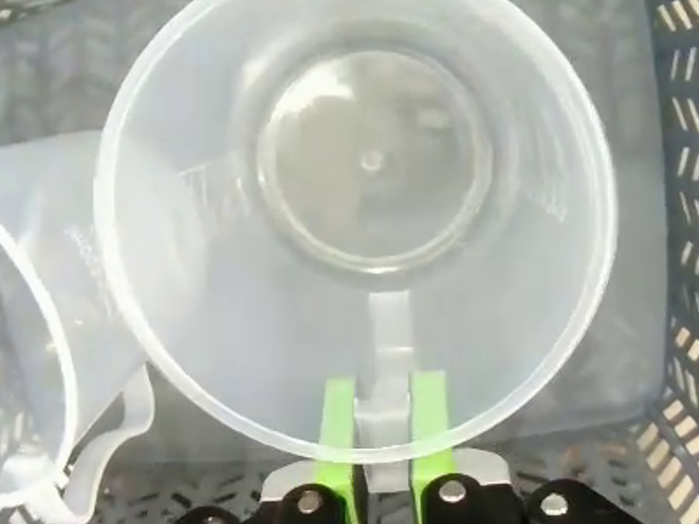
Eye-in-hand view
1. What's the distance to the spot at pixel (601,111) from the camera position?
The spot at pixel (601,111) sits about 21.0 cm away.
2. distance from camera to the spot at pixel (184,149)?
It's 13.9 cm away.
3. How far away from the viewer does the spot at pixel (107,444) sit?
20.6 cm from the camera.
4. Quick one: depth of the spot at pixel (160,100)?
That's 11.4 cm.
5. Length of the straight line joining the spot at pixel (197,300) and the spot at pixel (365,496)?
5.5 cm or so.
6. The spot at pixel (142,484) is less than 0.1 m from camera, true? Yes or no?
no
